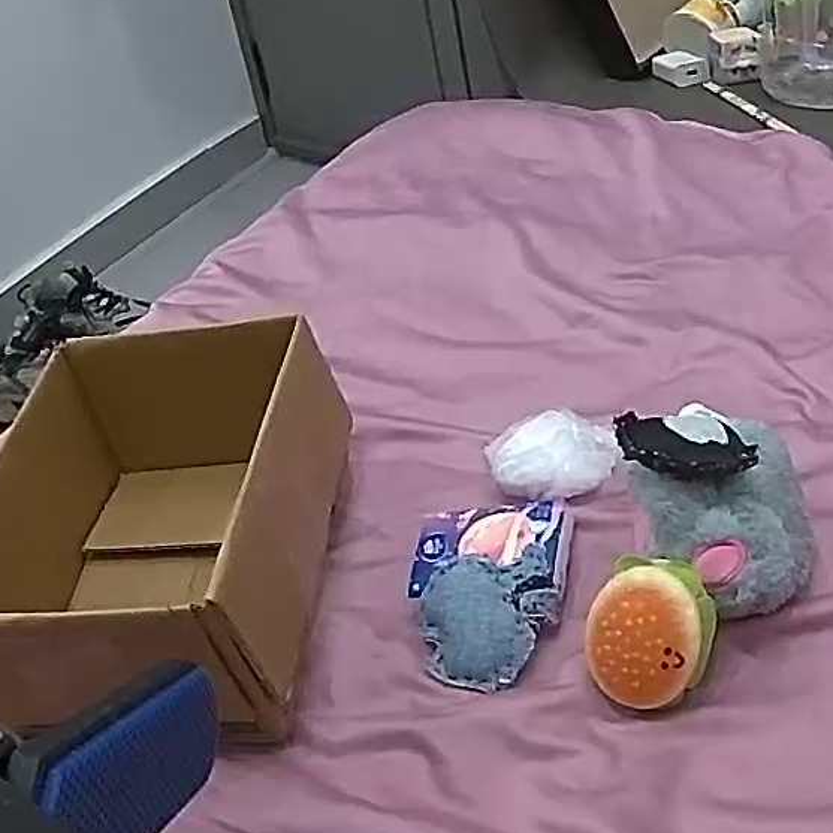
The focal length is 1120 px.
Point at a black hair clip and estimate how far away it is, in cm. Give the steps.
Position in the image: (685, 446)
Opposite edges: (616, 442), (751, 442)
Span in pixels = 751 - 616 = 135 px
Actual span ~ 5.5 cm
Distance from the camera = focal length * actual span / span in pixels = 1120 * 5.5 / 135 = 45.6 cm
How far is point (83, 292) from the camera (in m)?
1.431
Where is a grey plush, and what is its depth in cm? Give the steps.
Position in the image: (727, 531)
Opposite edges: (643, 550), (804, 502)
Span in pixels = sqrt((804 - 643)**2 + (550 - 502)**2) = 168 px
Actual span ~ 6.9 cm
Distance from the camera = focal length * actual span / span in pixels = 1120 * 6.9 / 168 = 46.0 cm
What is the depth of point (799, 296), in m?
0.649
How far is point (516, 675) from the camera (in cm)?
45.4
